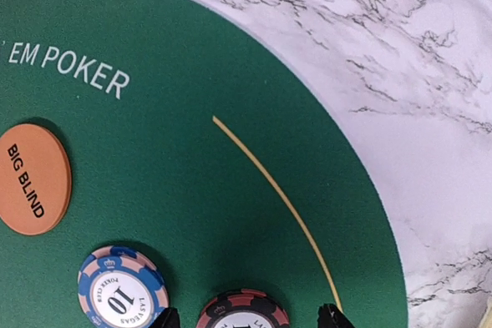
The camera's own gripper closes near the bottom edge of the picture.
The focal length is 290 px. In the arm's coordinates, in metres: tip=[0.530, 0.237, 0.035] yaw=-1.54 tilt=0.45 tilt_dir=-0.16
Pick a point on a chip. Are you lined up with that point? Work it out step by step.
Chip: at (123, 297)
Spot straight below the gripper: (247, 306)
Offset right in the picture ≈ -0.050 m
Offset up in the picture ≈ 0.003 m
Picture right, in the arm's axes = (cos(yaw), sin(yaw)) = (cos(-1.54), sin(-1.54)) = (0.031, -1.000)
Picture up, in the arm's axes = (-sin(yaw), cos(yaw)) = (1.000, 0.031)
Move = offset right × picture right + offset up × picture up = -0.050 × (0.031, -1.000) + 0.003 × (1.000, 0.031) = (0.001, 0.050) m
Goal = tip + move = (0.530, 0.237) + (0.001, 0.050) = (0.531, 0.287) m
Distance to move = √(0.001² + 0.050²) = 0.050 m
Lined up (within 0.02 m)? 0.050 ≥ 0.02, so no
